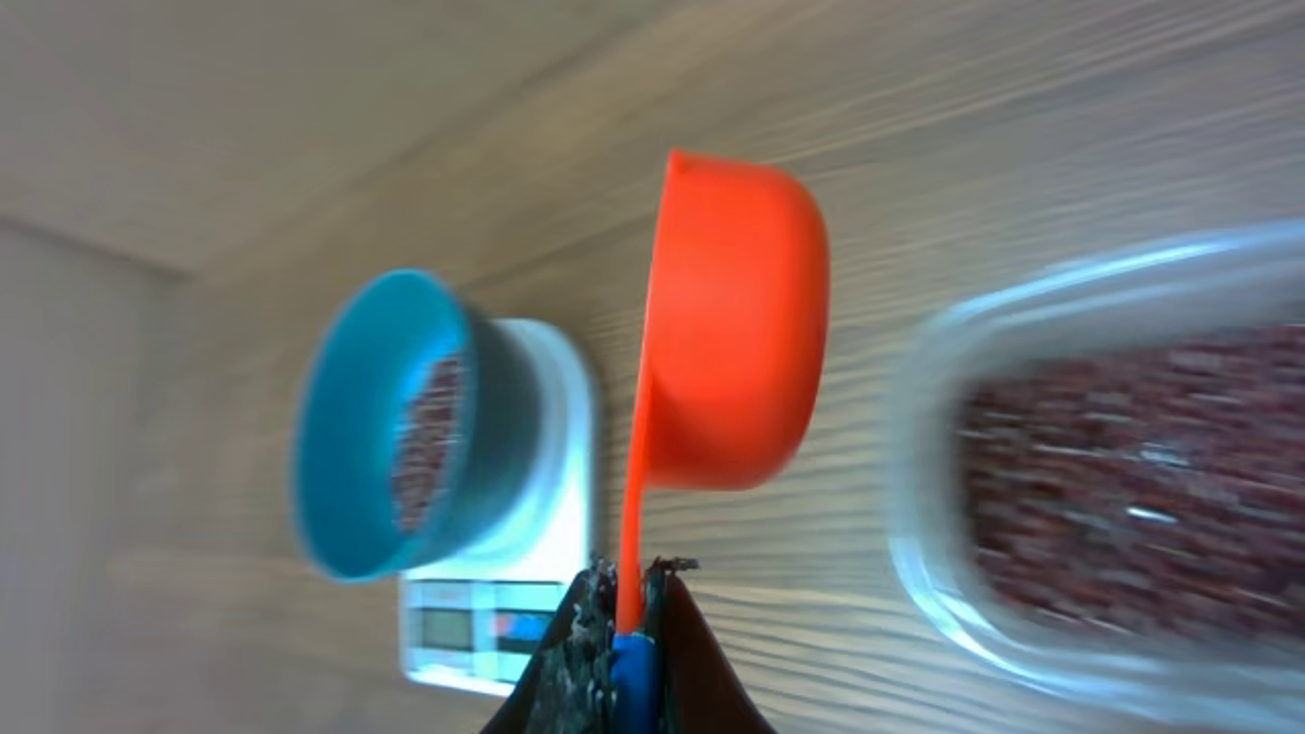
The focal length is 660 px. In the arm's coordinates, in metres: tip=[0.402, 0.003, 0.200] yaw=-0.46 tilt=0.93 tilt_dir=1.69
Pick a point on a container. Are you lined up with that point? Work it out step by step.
Container: at (1197, 284)
Where the gripper would land if it went straight down: (947, 587)
Error right in the image ≈ 0.084 m
Error up in the image ≈ 0.081 m
Image right, in the arm's axes = (cos(yaw), sin(yaw)) = (cos(-0.46), sin(-0.46)) = (0.896, -0.444)
Image up, in the arm's axes = (-sin(yaw), cos(yaw)) = (0.444, 0.896)
Move = error right * image right + error up * image up = 0.084 * (0.896, -0.444) + 0.081 * (0.444, 0.896) = (0.111, 0.035) m
Target = tip + move = (0.402, 0.003) + (0.111, 0.035) = (0.513, 0.038) m
Length of the move = sqrt(0.111^2 + 0.035^2) = 0.116 m
Lined up (within 0.02 m)? 0.116 >= 0.02, so no
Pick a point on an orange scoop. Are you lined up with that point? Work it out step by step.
Orange scoop: at (737, 317)
Where the gripper would land if it went straight down: (947, 587)
Error right in the image ≈ 0.021 m (measured parallel to the ground, though from here the point appears left of the landing spot)
Error up in the image ≈ 0.037 m
Image right, in the arm's axes = (cos(yaw), sin(yaw)) = (cos(-0.46), sin(-0.46)) = (0.896, -0.444)
Image up, in the arm's axes = (-sin(yaw), cos(yaw)) = (0.444, 0.896)
Move = error right * image right + error up * image up = 0.021 * (0.896, -0.444) + 0.037 * (0.444, 0.896) = (0.035, 0.024) m
Target = tip + move = (0.402, 0.003) + (0.035, 0.024) = (0.437, 0.027) m
Length of the move = sqrt(0.035^2 + 0.024^2) = 0.042 m
Lined up (within 0.02 m)? 0.042 >= 0.02, so no
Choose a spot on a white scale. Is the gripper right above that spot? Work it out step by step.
White scale: at (478, 600)
Where the gripper would land if it went straight down: (947, 587)
Error right in the image ≈ -0.265 m
Error up in the image ≈ -0.012 m
Image right, in the arm's axes = (cos(yaw), sin(yaw)) = (cos(-0.46), sin(-0.46)) = (0.896, -0.444)
Image up, in the arm's axes = (-sin(yaw), cos(yaw)) = (0.444, 0.896)
Move = error right * image right + error up * image up = -0.265 * (0.896, -0.444) + (-0.012) * (0.444, 0.896) = (-0.243, 0.107) m
Target = tip + move = (0.402, 0.003) + (-0.243, 0.107) = (0.159, 0.110) m
Length of the move = sqrt((-0.243)^2 + 0.107^2) = 0.266 m
Lined up (within 0.02 m)? 0.266 >= 0.02, so no
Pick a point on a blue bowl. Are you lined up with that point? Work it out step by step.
Blue bowl: at (404, 325)
Where the gripper would land if it went straight down: (947, 587)
Error right in the image ≈ -0.286 m
Error up in the image ≈ 0.150 m
Image right, in the arm's axes = (cos(yaw), sin(yaw)) = (cos(-0.46), sin(-0.46)) = (0.896, -0.444)
Image up, in the arm's axes = (-sin(yaw), cos(yaw)) = (0.444, 0.896)
Move = error right * image right + error up * image up = -0.286 * (0.896, -0.444) + 0.150 * (0.444, 0.896) = (-0.190, 0.261) m
Target = tip + move = (0.402, 0.003) + (-0.190, 0.261) = (0.212, 0.264) m
Length of the move = sqrt((-0.190)^2 + 0.261^2) = 0.323 m
Lined up (within 0.02 m)? 0.323 >= 0.02, so no
